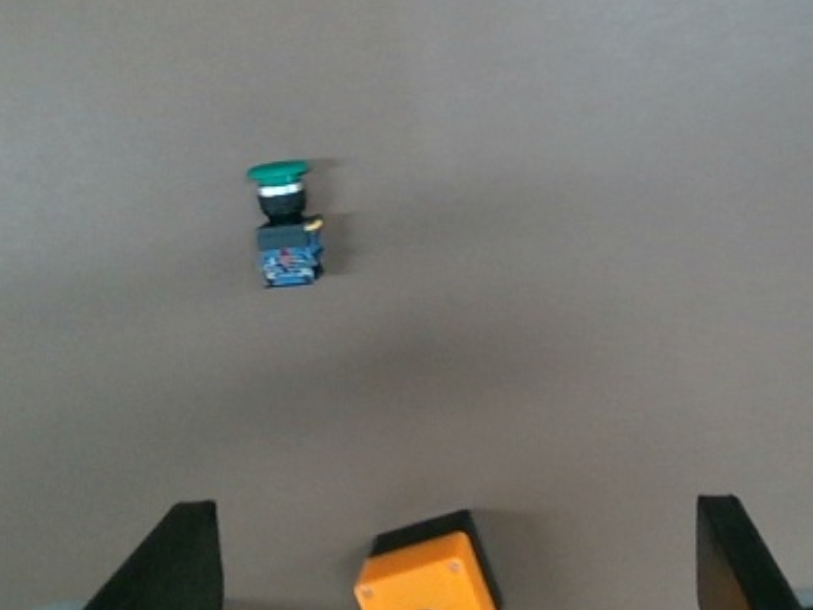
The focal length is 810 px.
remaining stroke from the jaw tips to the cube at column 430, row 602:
32.6 cm
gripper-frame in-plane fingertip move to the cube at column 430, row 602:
3.8 cm to the left, then 22.6 cm down
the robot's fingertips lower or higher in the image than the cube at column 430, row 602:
higher
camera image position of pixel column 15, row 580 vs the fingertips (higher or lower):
lower
